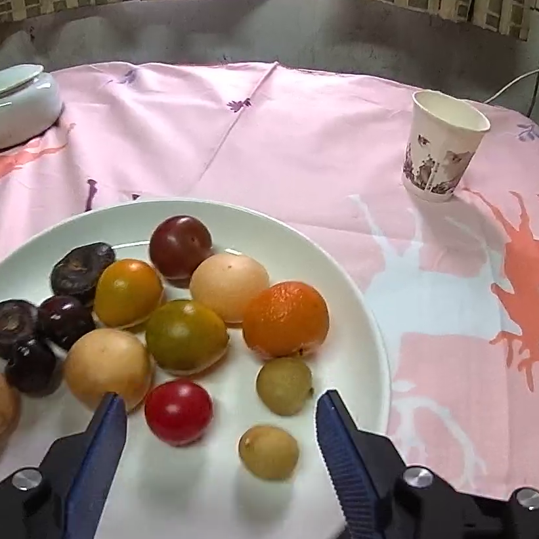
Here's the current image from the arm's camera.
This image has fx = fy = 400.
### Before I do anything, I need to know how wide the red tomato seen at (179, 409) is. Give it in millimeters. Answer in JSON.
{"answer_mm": 32}

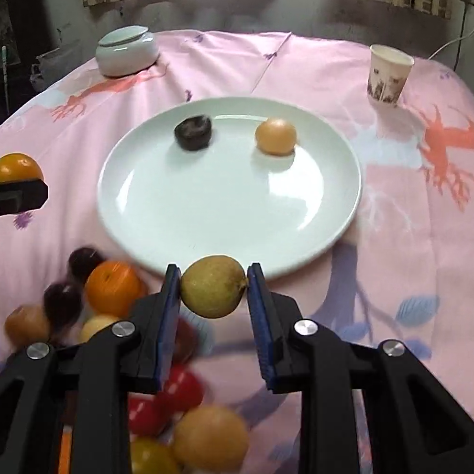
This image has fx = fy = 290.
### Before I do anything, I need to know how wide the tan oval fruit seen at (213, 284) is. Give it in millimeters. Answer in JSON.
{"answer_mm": 25}

